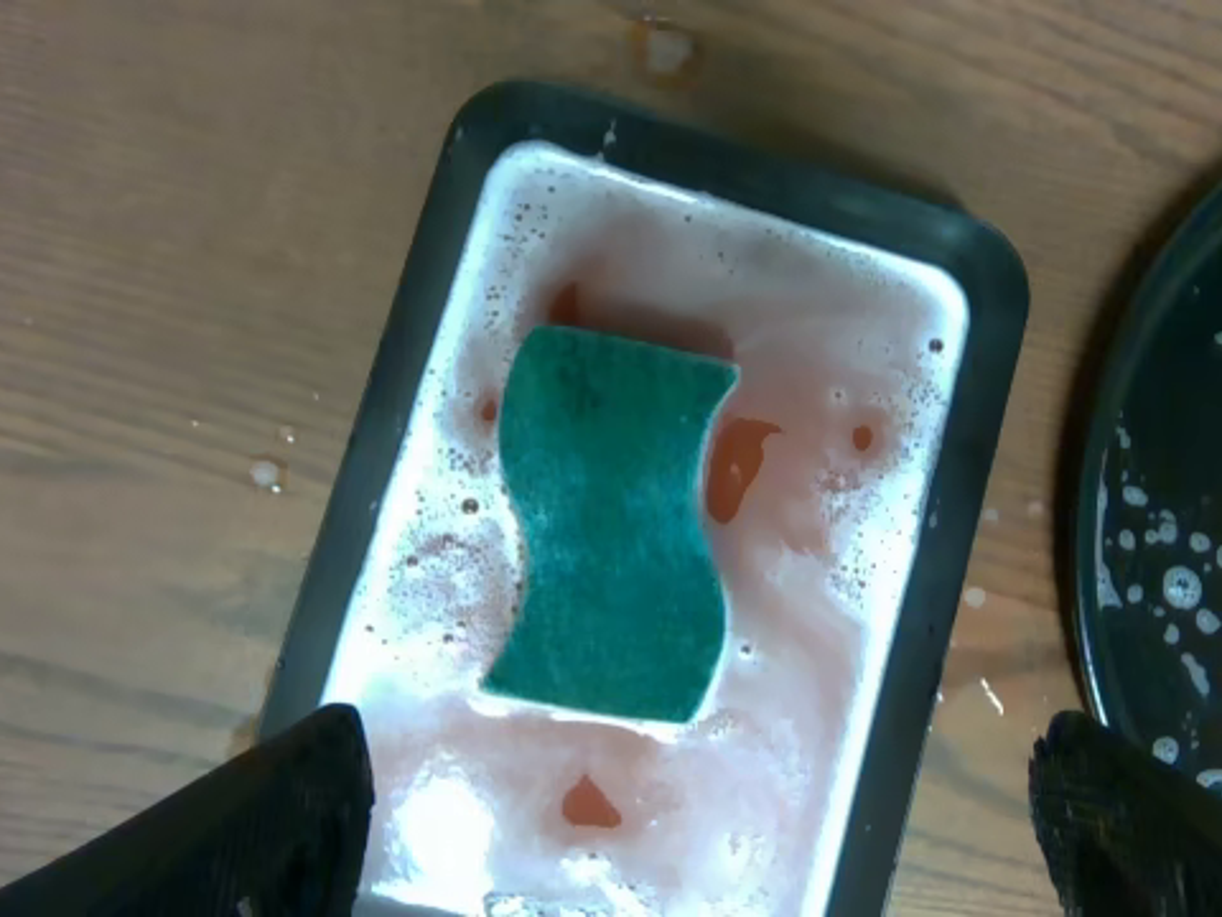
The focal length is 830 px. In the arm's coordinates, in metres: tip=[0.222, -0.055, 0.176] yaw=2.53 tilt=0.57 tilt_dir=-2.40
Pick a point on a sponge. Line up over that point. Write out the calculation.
Sponge: at (609, 653)
Where the gripper would land: (624, 616)
Gap right in the picture ≈ -0.004 m
Gap up in the picture ≈ -0.011 m
Picture right, in the arm's axes = (cos(yaw), sin(yaw)) = (cos(2.53), sin(2.53)) = (-0.819, 0.574)
Picture up, in the arm's axes = (-sin(yaw), cos(yaw)) = (-0.574, -0.819)
Move = gap right · picture right + gap up · picture up = -0.004 · (-0.819, 0.574) + (-0.011) · (-0.574, -0.819) = (0.010, 0.007) m
Goal = tip + move = (0.222, -0.055) + (0.010, 0.007) = (0.232, -0.048) m
Length of the move = √(0.010² + 0.007²) = 0.012 m
Already lined up (within 0.02 m)? 0.012 < 0.02, so yes
